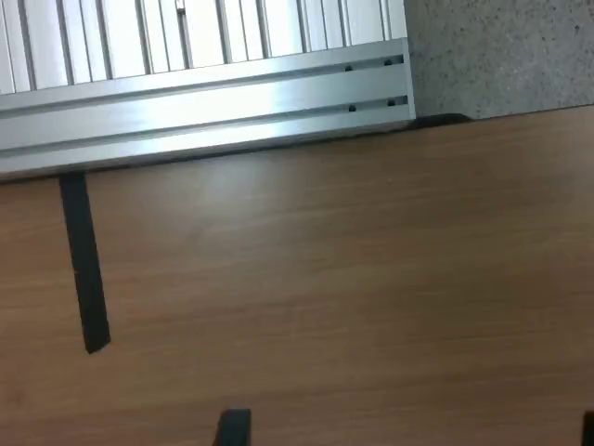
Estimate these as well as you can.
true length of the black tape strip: 15.9 cm
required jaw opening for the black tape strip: 2.4 cm
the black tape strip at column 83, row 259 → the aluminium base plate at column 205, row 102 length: 17.9 cm
